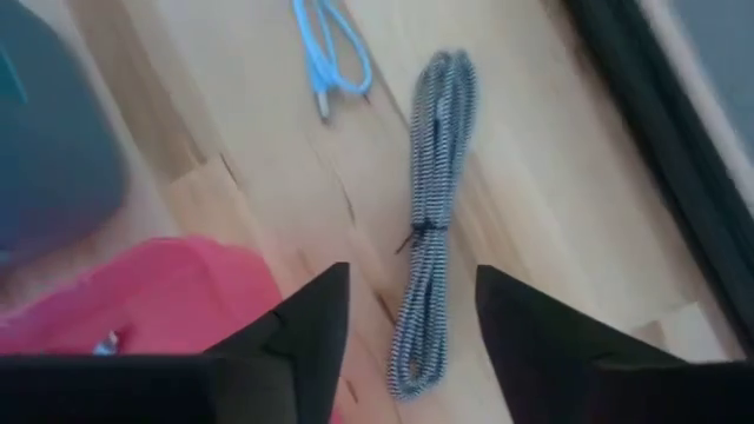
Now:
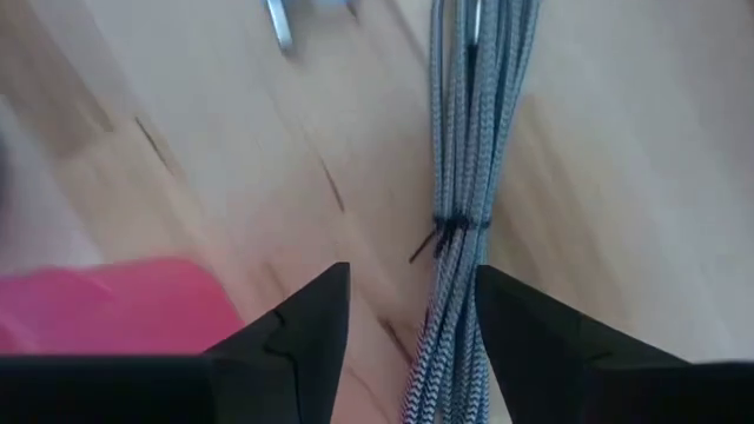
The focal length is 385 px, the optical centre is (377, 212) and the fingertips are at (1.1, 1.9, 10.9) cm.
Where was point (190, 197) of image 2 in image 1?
[252, 207]
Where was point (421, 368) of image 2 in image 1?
[399, 331]
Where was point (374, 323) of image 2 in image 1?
[370, 297]
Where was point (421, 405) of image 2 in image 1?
[399, 357]
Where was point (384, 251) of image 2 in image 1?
[379, 246]
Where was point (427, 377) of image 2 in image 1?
[403, 338]
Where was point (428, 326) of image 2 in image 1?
[405, 298]
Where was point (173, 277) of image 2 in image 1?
[238, 258]
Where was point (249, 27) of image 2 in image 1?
[301, 104]
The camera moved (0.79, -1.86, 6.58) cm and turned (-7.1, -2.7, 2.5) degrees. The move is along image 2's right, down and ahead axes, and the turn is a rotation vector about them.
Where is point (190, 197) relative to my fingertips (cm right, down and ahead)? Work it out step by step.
Match in image 1: (252, 207)
Lens distortion: small
With the camera's turn undone = (252, 207) rotated by (7.1, 2.7, -2.5) degrees = (270, 164)
Disparity in x = 270 - 190 = 80 px
Pixels from centre = 270 - 377 = -107 px
Depth = (focal length * move right - pixels from centre * move ahead) / disparity = (385 * 0.79 - (-107) * 6.58) / 80 = (304.15 - (-704.06)) / 80 = 1008.21 / 80 = 12.6 cm
Right of the camera = (x - centre x) * depth / focal length = (190 - 377) * 12.6 / 385 = -6.1 cm
Down from the camera = (y - centre y) * depth / focal length = (197 - 212) * 12.6 / 385 = -0.5 cm
From the fingertips = (right, down, depth) - fingertips = (-6.1, -0.5, 12.6) - (1.1, 1.9, 10.9) = (-7.2, -2.4, 1.7) cm
Between the fingers? no
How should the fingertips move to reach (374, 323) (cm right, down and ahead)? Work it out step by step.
Match in image 1: (370, 297)
Lens distortion: small
With the camera's turn undone = (370, 297) rotated by (7.1, 2.7, -2.5) degrees = (391, 248)
Disparity in y = 248 - 323 = -75 px
Pixels from centre = 248 - 212 = 36 px
Depth = (focal length * move down - pixels from centre * move ahead) / disparity = (385 * (-1.86) - 36 * 6.58) / (-75) = (-716.1 - 236.88) / (-75) = -952.98 / (-75) = 12.7 cm
Right of the camera = (x - centre x) * depth / focal length = (374 - 377) * 12.7 / 385 = -0.1 cm
Down from the camera = (y - centre y) * depth / focal length = (323 - 212) * 12.7 / 385 = 3.7 cm
From the fingertips = (right, down, depth) - fingertips = (-0.1, 3.7, 12.7) - (1.1, 1.9, 10.9) = (-1.2, 1.8, 1.8) cm
Between the fingers? no
